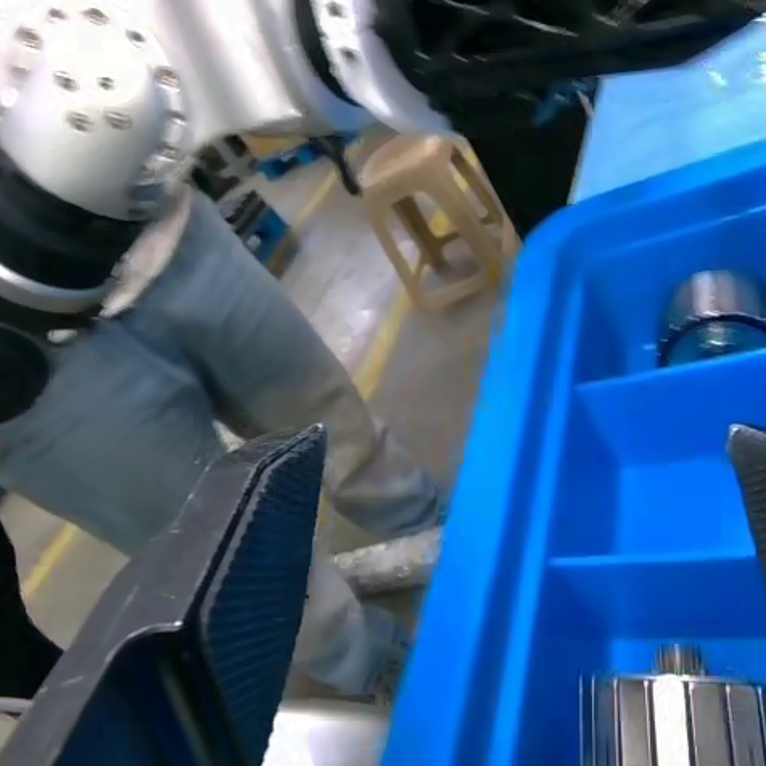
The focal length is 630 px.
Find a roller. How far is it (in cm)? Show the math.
Location: (720, 314)
Opposite edges: (665, 323), (763, 304)
Apparent size = √((763 - 665)² + (323 - 304)²) = 100 px
Actual size ≈ 2.4 cm
Distance = focal length × actual size / apparent size = 630 × 2.4 / 100 = 15.1 cm
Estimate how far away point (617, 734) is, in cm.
10.7
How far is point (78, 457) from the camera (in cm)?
58.9
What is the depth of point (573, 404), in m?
0.155
